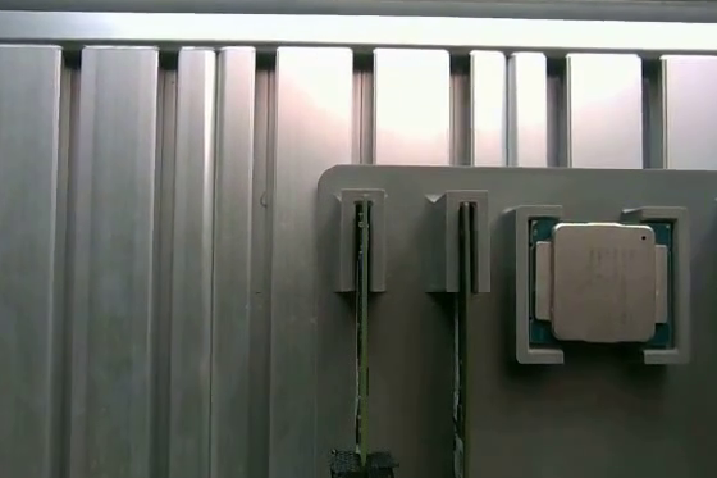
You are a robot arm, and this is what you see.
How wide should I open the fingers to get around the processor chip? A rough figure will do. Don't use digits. Four centimetres.
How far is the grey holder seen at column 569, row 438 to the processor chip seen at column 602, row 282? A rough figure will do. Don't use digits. Six centimetres.
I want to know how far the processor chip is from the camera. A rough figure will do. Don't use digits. Eighteen centimetres.
